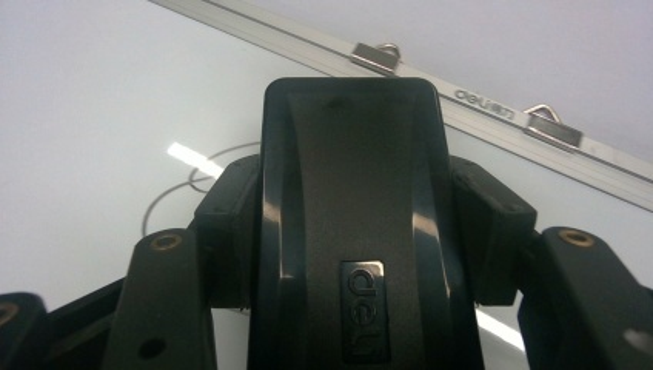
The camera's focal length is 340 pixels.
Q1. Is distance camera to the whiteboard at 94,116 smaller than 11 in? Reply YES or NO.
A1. YES

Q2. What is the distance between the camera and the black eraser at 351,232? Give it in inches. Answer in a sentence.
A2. The black eraser at 351,232 sits 2.9 in from the camera.

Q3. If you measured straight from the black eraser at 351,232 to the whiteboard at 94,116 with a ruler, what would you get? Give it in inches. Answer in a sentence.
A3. The whiteboard at 94,116 lies at a distance from the black eraser at 351,232 of about 4.4 in.

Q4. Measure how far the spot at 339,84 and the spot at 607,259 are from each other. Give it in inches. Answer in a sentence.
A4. The 3D distance between the spot at 339,84 and the spot at 607,259 comes to 2.7 in.

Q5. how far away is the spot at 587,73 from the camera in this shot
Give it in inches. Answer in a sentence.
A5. The distance from the camera to the spot at 587,73 is 5.7 in.

